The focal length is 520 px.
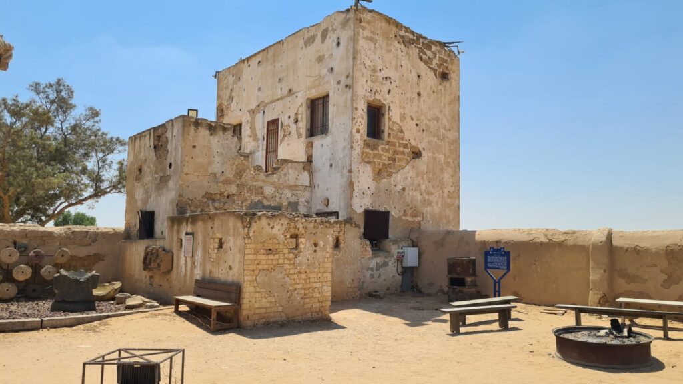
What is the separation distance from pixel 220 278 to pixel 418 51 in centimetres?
1033

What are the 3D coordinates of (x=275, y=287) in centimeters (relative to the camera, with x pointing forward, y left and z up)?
(912, 115, -168)

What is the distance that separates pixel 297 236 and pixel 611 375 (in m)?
5.41

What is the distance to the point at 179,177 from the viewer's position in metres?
12.4

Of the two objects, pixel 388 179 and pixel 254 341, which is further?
pixel 388 179

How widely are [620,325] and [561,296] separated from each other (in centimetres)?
442

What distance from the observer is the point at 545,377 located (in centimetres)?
596

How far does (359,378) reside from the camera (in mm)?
5965

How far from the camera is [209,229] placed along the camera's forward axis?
9.94 metres

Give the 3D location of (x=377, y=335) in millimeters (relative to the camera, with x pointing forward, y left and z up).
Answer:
(8750, -610, -2414)

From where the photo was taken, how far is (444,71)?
17250mm

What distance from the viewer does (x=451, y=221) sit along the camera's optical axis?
17109 millimetres

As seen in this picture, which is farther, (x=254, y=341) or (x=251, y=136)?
(x=251, y=136)

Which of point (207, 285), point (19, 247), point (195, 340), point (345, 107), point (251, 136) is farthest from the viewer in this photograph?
point (251, 136)

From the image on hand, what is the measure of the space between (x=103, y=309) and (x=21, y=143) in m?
15.1

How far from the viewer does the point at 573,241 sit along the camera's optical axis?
11.2 metres

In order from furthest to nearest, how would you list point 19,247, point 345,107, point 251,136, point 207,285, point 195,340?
point 251,136 → point 345,107 → point 19,247 → point 207,285 → point 195,340

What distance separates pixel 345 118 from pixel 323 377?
9.60m

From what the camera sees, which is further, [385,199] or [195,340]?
[385,199]

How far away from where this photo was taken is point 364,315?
10.7m

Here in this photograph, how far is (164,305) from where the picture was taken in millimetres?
11688

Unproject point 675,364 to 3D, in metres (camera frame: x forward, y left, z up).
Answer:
(6.51, -4.18, -2.15)

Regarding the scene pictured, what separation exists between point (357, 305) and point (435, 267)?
10.0 feet
